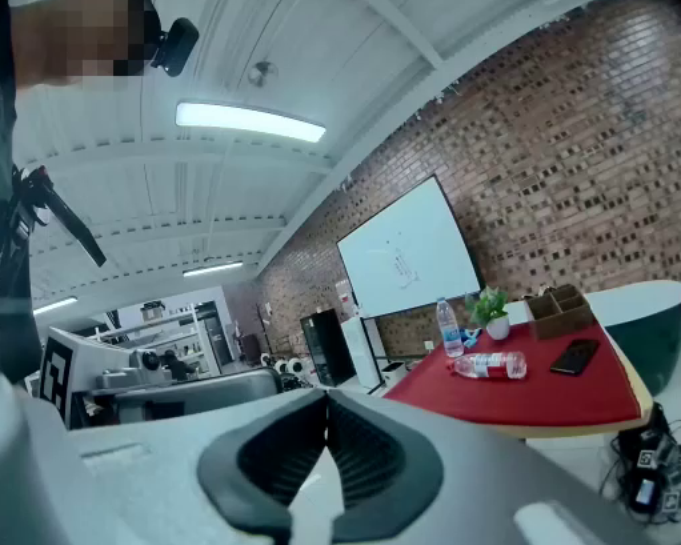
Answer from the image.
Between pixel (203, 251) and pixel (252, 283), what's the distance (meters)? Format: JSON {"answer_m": 1.81}
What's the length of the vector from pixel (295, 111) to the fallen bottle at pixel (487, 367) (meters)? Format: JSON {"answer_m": 2.41}
